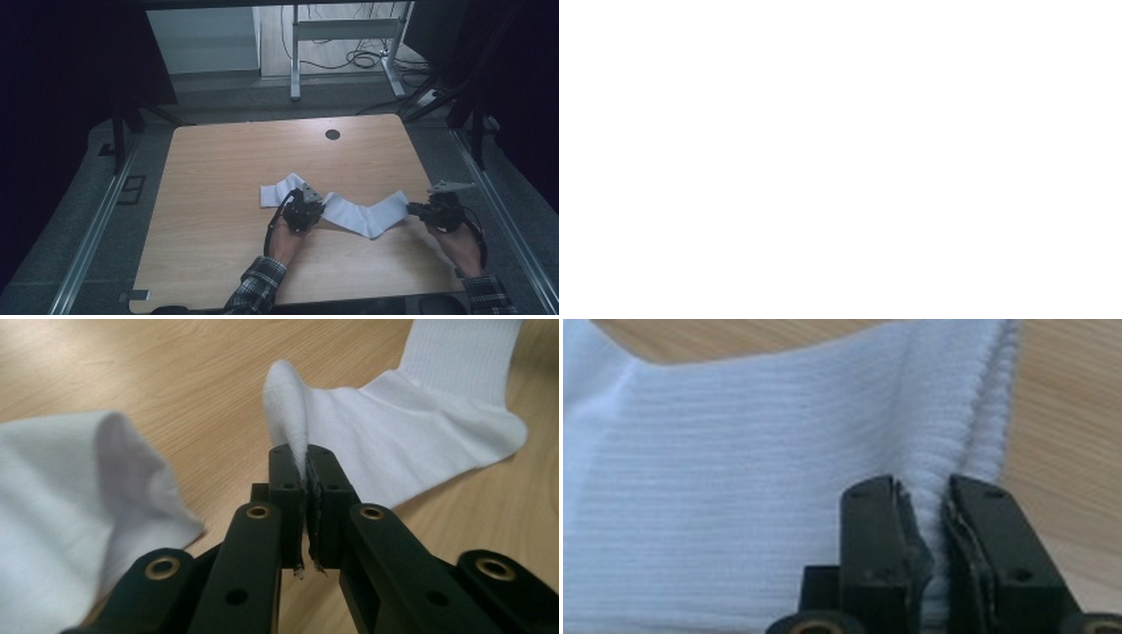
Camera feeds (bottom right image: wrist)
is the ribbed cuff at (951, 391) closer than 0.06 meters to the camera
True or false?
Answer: false
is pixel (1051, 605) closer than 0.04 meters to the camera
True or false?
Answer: false
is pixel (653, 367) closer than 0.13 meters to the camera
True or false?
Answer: false
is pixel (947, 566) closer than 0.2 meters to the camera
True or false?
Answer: true
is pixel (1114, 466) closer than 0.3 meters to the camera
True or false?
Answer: true
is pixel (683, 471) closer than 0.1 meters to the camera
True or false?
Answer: false
